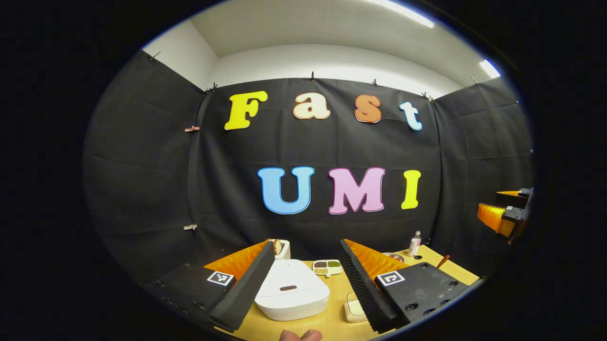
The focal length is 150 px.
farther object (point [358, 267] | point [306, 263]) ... point [306, 263]
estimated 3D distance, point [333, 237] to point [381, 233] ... 33 cm
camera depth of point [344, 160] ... 87 cm
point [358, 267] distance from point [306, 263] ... 87 cm
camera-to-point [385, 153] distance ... 87 cm
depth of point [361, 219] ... 85 cm
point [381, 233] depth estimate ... 84 cm
